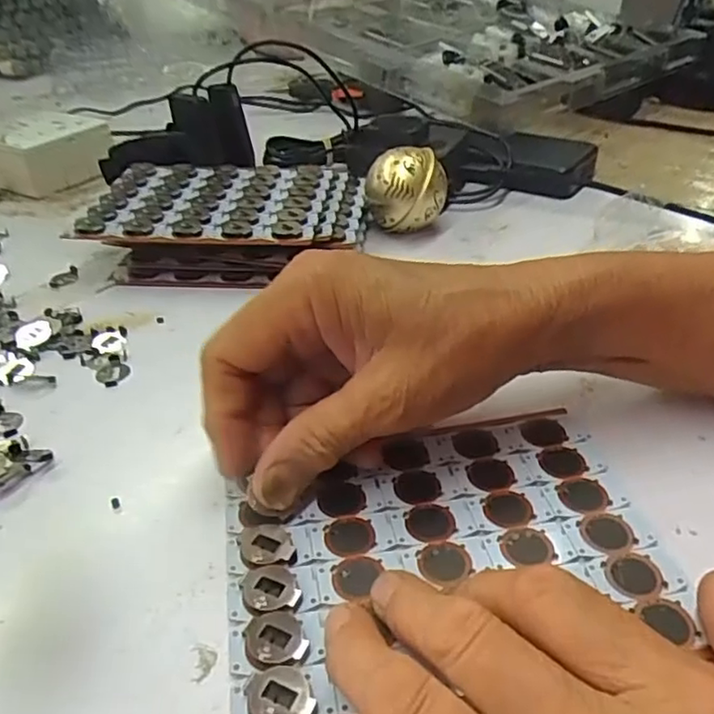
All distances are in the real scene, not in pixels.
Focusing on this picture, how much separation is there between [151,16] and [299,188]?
716mm

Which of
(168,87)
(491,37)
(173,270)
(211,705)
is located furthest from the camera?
(168,87)

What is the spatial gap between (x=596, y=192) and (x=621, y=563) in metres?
0.330

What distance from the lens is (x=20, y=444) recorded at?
0.278 meters

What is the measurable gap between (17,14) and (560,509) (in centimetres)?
94.0

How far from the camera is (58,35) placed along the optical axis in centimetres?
89.6

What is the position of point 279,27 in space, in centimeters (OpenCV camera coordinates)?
(-7.7, -33.1, 64.6)

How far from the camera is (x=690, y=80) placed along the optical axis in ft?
2.218

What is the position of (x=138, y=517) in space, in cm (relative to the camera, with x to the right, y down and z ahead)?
(-8.4, 6.2, 24.9)

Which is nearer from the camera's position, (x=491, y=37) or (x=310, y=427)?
(x=310, y=427)

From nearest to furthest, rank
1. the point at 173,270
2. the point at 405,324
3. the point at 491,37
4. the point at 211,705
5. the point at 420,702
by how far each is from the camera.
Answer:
the point at 420,702 < the point at 211,705 < the point at 405,324 < the point at 173,270 < the point at 491,37

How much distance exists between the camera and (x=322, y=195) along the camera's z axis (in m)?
0.422

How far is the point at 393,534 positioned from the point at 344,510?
0.87 inches

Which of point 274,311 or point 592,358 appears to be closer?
point 274,311

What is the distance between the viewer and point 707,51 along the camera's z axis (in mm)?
699

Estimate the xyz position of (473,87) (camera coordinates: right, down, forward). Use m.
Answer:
(0.101, -0.236, 0.563)

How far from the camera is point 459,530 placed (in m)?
0.236

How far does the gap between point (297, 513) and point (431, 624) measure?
87mm

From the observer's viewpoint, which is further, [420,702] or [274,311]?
[274,311]

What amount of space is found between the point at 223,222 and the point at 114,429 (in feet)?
0.503

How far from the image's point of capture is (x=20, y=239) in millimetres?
459

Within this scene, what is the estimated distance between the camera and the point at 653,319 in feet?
0.804

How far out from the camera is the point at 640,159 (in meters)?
0.565
